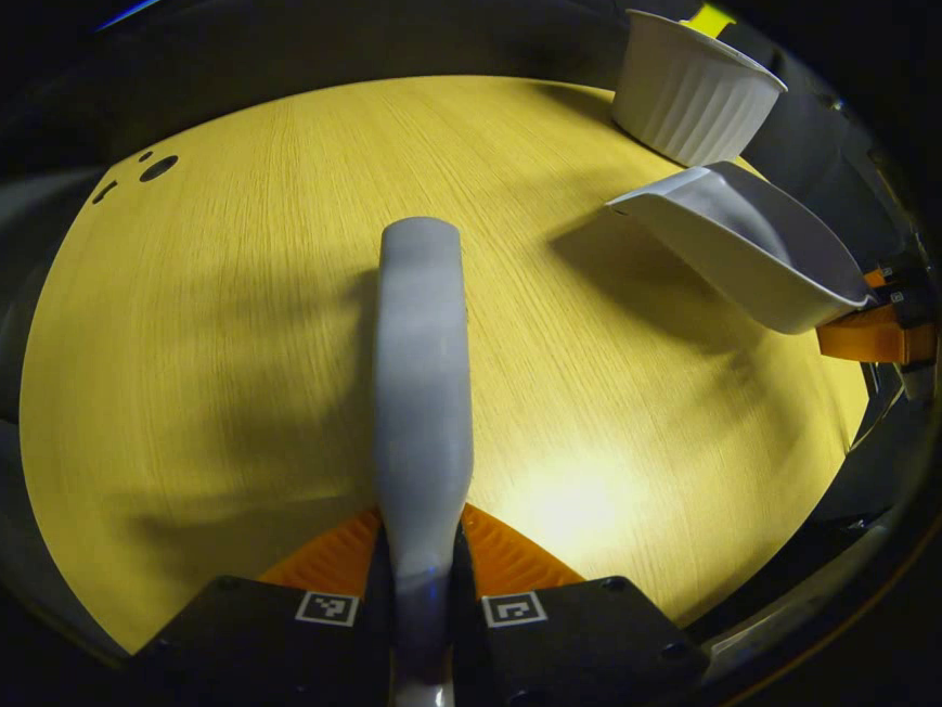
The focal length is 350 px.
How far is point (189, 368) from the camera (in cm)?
17.3
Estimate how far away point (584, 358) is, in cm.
18.0
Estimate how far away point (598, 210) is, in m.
0.230
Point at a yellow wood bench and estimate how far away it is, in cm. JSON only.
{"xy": [250, 335], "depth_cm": 18.1}
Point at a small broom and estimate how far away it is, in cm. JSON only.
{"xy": [423, 389], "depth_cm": 12.0}
